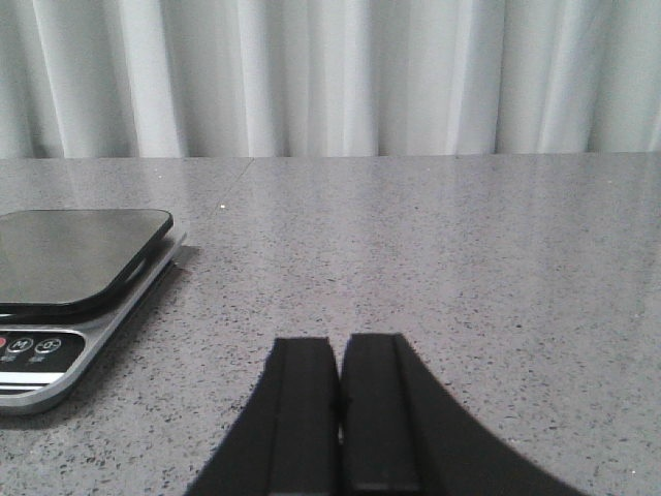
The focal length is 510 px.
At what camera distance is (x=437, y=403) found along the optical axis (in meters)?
0.080

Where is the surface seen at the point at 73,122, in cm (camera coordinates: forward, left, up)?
(70.7, 34.9, 15.7)

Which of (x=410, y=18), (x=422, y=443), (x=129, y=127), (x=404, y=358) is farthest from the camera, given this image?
(x=129, y=127)

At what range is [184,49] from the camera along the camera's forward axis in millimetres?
676

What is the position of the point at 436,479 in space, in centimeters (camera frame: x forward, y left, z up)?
(6.4, -1.4, -3.0)

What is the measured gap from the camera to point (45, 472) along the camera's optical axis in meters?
0.215

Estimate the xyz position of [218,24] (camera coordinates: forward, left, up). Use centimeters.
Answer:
(66.7, 14.2, 27.6)

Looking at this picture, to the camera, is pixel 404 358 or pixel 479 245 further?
pixel 479 245

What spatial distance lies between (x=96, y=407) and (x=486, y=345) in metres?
0.209

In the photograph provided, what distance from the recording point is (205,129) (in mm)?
726

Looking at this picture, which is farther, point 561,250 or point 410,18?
point 410,18

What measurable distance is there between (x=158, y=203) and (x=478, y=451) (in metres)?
0.510

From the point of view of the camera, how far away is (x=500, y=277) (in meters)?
0.368

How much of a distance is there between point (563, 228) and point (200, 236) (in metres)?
0.319

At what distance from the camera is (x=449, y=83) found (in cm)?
68.0

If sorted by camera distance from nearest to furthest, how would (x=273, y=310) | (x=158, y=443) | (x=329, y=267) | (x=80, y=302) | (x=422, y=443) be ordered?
(x=422, y=443)
(x=158, y=443)
(x=80, y=302)
(x=273, y=310)
(x=329, y=267)

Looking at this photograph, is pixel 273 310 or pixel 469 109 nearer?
pixel 273 310

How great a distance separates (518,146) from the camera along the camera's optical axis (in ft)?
2.336

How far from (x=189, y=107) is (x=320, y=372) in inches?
26.49

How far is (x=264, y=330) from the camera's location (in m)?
0.310

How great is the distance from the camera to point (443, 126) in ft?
2.298

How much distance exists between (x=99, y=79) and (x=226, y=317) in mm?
527
